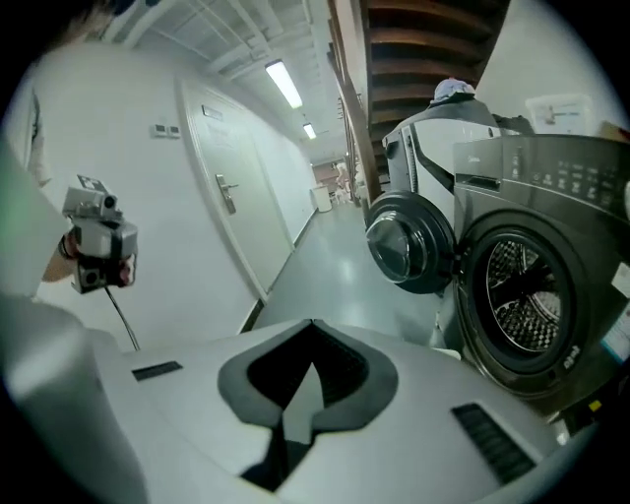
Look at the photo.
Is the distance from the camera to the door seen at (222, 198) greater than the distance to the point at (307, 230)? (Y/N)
N

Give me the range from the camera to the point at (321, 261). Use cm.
172.5 centimetres

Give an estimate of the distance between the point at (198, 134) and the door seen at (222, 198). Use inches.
21.9 inches

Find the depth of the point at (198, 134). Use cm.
77.2 centimetres

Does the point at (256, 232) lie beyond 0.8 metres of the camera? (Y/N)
Y

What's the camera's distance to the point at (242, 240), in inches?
46.7 inches

